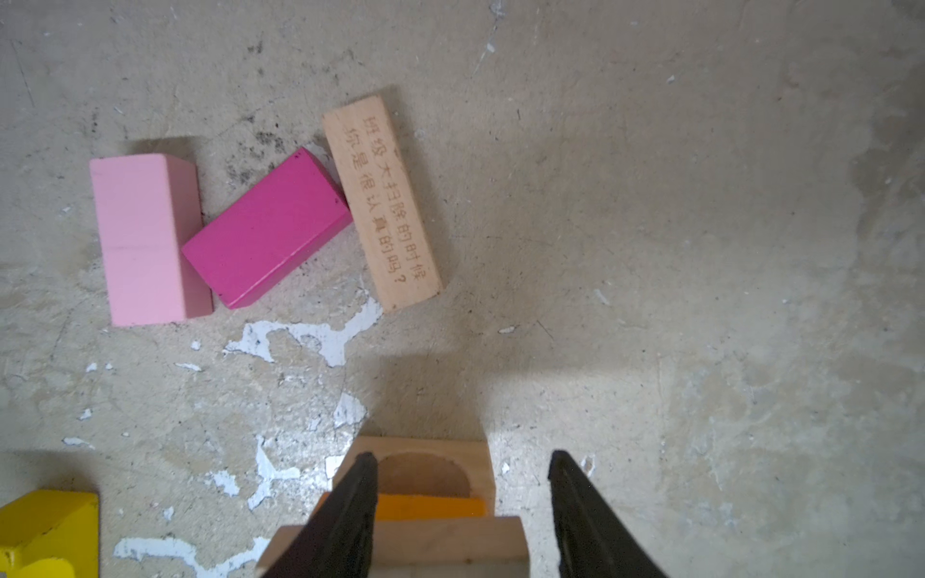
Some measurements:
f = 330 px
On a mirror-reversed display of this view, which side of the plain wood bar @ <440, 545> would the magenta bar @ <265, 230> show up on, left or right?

right

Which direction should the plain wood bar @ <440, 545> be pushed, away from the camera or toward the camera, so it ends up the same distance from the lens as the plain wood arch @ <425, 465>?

away from the camera

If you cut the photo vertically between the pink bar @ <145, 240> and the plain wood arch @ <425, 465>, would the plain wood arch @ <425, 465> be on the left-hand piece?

no

